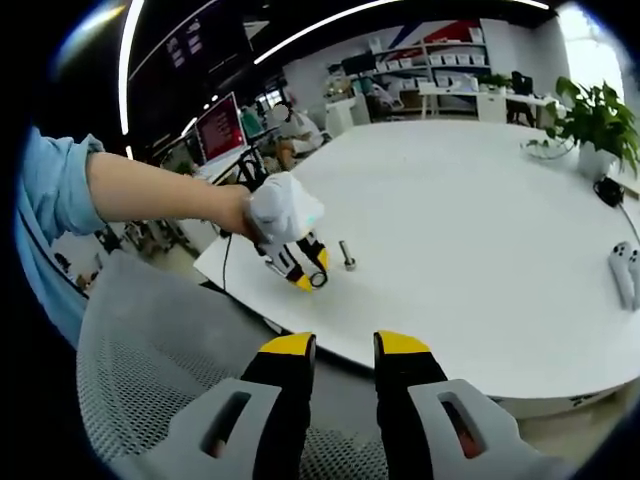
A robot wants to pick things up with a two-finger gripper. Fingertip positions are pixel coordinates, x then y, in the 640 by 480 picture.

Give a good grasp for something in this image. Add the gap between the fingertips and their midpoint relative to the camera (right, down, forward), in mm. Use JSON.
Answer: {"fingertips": [[338, 261], [358, 256]], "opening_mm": 35, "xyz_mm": [22, 32, 366]}

